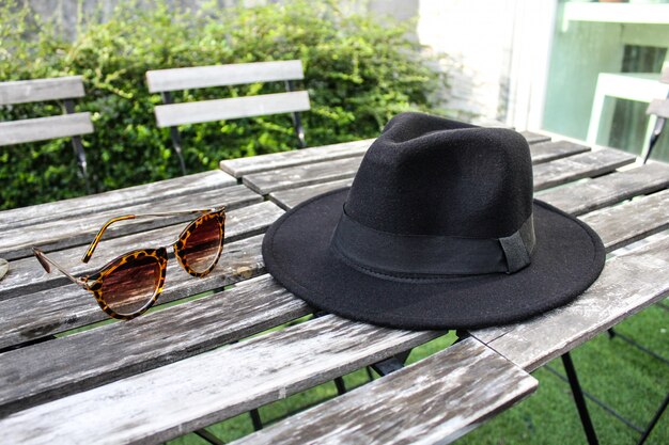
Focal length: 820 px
Any idea how wide the sunglasses lens at (131, 285) is? Use inches. The width across the sunglasses lens at (131, 285) works out to 1.6 in.
